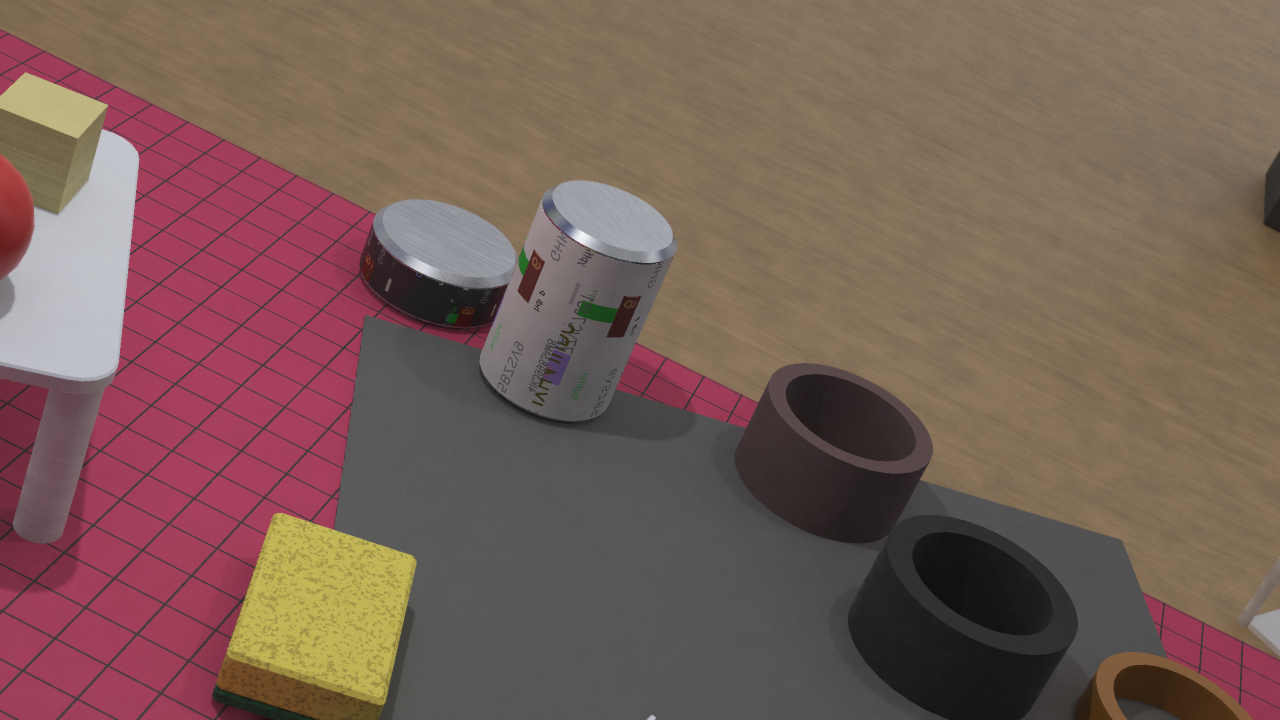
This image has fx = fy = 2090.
what is distance of the sponge @ column 317, row 626 to the camera
Answer in centimetres. Approximately 85.6 cm
Pick the nearer of the can @ column 577, row 301 and the block @ column 50, row 138. The block
Estimate the true distance between pixel column 938, row 397 and the can @ column 577, row 301. Answer in centimetres. Approximately 169.8 cm
How far is pixel column 41, row 161 from where the picture was taken? Answer in centimetres. Approximately 90.7 cm
Guess how far pixel column 167, row 637 is from the lens. Answer in centimetres. Approximately 86.0 cm
